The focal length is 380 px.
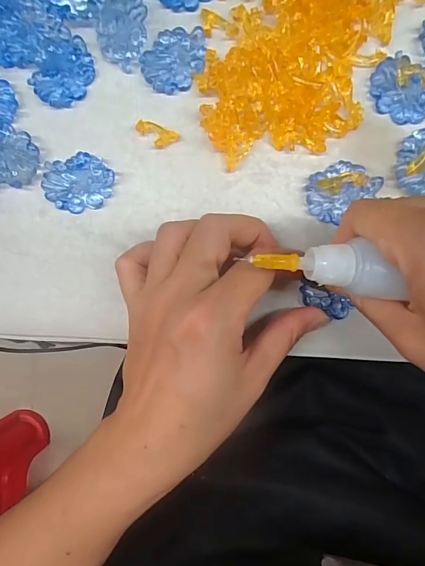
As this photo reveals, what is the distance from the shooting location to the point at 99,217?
0.209 metres

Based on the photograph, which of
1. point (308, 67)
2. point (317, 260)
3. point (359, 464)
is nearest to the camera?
point (317, 260)

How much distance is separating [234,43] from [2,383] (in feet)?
4.025

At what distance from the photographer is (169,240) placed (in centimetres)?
17.8

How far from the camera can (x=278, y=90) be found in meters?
0.198

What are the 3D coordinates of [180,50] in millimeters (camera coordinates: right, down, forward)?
(-17, -124, 205)

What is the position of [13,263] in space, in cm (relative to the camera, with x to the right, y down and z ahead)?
(-10.8, -1.1, 20.9)

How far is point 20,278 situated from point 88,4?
0.487ft

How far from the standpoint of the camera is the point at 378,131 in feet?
0.662

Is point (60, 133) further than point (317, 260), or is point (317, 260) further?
point (60, 133)

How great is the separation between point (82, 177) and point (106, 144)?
22 mm

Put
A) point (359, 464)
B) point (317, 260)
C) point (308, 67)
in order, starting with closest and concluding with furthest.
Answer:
1. point (317, 260)
2. point (308, 67)
3. point (359, 464)

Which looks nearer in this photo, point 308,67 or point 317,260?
point 317,260

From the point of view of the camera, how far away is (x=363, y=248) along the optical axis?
0.144 m

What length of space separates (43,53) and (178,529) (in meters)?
0.267

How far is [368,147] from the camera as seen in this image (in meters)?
0.202

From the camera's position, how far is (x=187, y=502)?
225mm

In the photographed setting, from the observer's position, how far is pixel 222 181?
20.6cm

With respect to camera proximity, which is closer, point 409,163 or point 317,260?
point 317,260

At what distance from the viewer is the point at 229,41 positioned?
0.206m

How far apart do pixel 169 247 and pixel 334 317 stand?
93mm

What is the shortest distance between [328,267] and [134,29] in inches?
6.33

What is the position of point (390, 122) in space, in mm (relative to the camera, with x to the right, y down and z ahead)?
(93, -84, 201)
